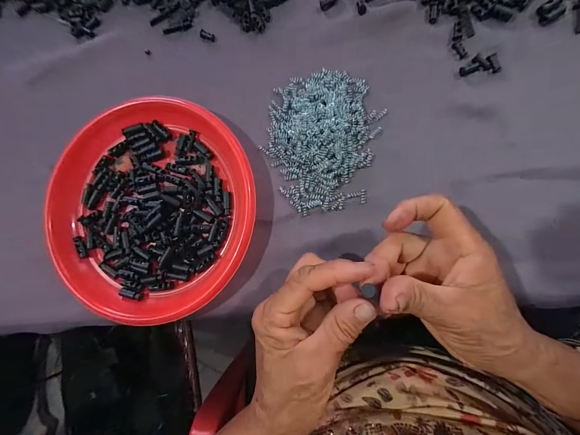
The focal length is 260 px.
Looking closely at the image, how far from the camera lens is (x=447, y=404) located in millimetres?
226

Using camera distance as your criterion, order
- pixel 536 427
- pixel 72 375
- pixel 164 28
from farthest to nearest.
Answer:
1. pixel 72 375
2. pixel 164 28
3. pixel 536 427

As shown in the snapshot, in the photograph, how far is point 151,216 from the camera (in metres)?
0.27

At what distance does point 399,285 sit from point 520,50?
10.50 inches

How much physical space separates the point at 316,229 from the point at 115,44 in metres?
0.33

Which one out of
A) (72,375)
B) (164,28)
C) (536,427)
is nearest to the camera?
(536,427)

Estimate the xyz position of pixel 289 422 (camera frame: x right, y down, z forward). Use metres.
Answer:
(0.000, 0.126, 0.160)

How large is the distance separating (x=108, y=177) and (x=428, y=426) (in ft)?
1.28

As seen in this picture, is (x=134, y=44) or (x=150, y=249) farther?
(x=134, y=44)

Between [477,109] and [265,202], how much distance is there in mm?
226

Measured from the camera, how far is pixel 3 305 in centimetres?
50.1

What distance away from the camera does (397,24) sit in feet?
0.88

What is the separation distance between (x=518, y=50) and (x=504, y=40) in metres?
0.02

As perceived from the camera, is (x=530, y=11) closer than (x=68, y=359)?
Yes

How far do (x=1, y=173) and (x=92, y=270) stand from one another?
386mm

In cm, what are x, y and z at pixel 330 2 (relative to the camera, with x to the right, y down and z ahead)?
(4.4, -23.1, 27.8)

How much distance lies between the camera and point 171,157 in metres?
0.29

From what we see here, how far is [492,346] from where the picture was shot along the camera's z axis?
0.16 m

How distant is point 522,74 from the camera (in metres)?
0.25

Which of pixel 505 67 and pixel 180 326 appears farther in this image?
pixel 180 326

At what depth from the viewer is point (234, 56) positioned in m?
0.29

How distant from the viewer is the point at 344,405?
25.3cm

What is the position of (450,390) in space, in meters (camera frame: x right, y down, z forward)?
(0.153, 0.165, 0.247)
